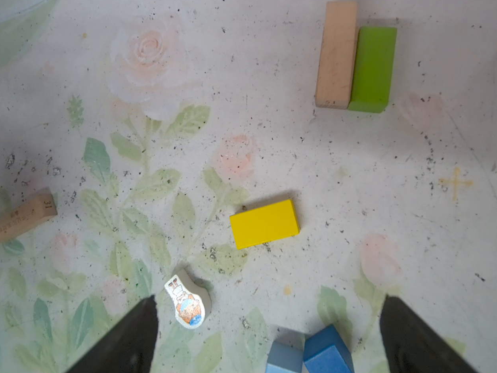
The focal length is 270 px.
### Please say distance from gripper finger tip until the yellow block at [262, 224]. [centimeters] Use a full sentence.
Measured from the fingertips, the yellow block at [262, 224] is 14.8 cm away.

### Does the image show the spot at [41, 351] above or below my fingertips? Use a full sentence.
The spot at [41, 351] appears below the fingertips in the image.

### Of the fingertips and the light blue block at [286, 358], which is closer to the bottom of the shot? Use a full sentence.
The light blue block at [286, 358] is nearer the bottom of the shot than the fingertips.

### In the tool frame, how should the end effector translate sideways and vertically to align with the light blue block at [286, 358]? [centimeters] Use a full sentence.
Aligning the claw with the light blue block at [286, 358] in the tool frame takes 1.6 cm to the right and 15.8 cm down.

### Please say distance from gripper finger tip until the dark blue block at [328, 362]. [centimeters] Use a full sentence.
Measured from the fingertips, the dark blue block at [328, 362] is 16.1 cm away.

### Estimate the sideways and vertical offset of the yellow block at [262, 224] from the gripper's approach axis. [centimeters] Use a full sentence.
The in-plane displacement from the gripper axis to the yellow block at [262, 224] amounts to 0.4 cm to the left and 7.0 cm down.

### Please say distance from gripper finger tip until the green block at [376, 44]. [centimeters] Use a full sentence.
Measured from the fingertips, the green block at [376, 44] is 20.6 cm away.

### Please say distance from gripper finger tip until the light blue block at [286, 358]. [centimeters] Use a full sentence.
Measured from the fingertips, the light blue block at [286, 358] is 17.4 cm away.

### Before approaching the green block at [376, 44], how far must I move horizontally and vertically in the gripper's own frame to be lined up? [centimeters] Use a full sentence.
In gripper coordinates, pointing the fingers straight at the green block at [376, 44] calls for a shift of 9.0 cm to the right and 6.8 cm up.

